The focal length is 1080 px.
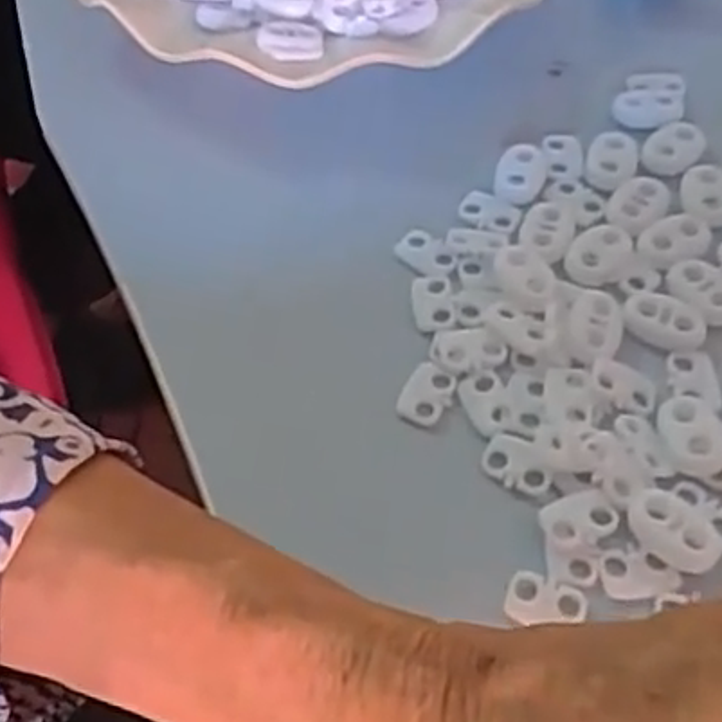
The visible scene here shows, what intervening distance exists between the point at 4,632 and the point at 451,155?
0.626 ft

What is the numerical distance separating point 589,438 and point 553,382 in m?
0.020

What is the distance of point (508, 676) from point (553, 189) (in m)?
0.188

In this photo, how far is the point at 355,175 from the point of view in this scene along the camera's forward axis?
1.106 ft

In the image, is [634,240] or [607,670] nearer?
[607,670]

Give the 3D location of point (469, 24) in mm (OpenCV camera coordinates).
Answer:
(36, -112, 354)

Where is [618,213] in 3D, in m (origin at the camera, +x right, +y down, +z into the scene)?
(0.077, -0.045, 0.330)

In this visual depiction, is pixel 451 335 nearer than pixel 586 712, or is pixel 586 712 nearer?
pixel 586 712

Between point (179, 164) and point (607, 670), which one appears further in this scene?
point (179, 164)

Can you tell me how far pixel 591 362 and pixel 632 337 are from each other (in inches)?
0.72

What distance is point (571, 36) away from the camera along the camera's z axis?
36.7 centimetres

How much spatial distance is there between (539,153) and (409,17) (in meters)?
0.065

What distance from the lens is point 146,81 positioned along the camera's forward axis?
13.90 inches

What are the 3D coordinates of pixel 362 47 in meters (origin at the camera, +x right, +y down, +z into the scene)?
(0.001, -0.103, 0.349)

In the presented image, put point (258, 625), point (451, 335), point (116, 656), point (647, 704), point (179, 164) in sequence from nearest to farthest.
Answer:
point (647, 704) → point (258, 625) → point (116, 656) → point (451, 335) → point (179, 164)

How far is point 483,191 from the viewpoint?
0.336 metres

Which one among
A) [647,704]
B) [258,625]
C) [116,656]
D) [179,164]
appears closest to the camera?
[647,704]

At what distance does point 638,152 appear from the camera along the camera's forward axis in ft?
1.122

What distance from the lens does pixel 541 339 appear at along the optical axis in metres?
0.305

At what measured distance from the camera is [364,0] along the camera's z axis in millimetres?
348

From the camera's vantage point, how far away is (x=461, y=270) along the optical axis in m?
0.323

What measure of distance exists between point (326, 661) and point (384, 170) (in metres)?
0.177

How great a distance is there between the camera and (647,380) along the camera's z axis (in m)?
0.298
